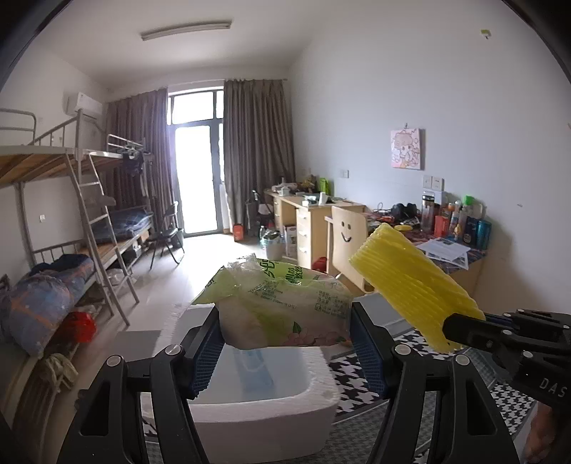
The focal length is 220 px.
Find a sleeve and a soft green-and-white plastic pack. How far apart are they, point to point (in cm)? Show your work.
Sleeve: pixel (410, 282), depth ≈ 12.3 cm
Soft green-and-white plastic pack: pixel (285, 307), depth ≈ 10.6 cm
Offset across the image ≈ 7.9 cm
Depth offset = 12.3 − 10.6 = 1.7 cm
Distance = √(offset across the image² + depth offset²) = √(7.9² + 1.7²) = 8.1 cm
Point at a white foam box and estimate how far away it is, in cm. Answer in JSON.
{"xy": [314, 399], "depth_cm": 14.3}
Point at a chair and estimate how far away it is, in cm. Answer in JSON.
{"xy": [347, 246], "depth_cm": 123.4}
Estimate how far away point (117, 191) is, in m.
2.78
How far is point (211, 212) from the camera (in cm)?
360.0
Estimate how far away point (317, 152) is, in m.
2.70
